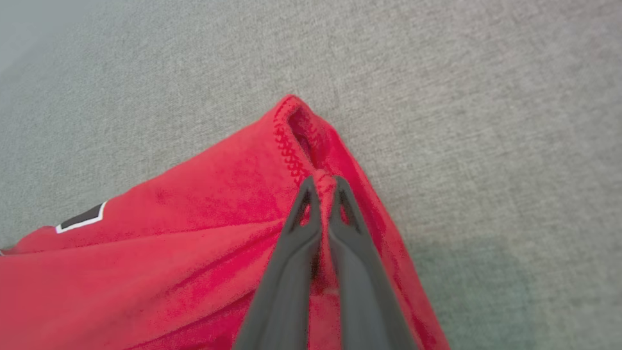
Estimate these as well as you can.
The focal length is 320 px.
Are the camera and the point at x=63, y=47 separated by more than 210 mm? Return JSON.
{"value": true}
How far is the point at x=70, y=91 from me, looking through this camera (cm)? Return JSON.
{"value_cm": 24.9}
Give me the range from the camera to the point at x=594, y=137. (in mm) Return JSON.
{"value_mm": 92}
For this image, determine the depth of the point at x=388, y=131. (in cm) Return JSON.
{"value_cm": 12.0}
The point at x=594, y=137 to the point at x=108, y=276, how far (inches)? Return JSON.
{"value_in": 7.6}
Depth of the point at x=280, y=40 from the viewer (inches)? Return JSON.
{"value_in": 6.2}
